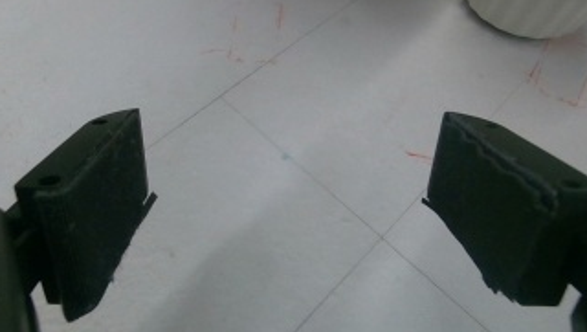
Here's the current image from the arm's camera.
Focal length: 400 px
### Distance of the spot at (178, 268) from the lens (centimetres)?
13.9

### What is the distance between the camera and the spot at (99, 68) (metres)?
0.181

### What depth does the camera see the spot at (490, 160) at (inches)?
3.3

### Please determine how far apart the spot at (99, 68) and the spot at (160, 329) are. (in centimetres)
12.3

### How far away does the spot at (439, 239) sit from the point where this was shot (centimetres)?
15.5

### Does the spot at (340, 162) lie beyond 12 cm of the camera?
yes

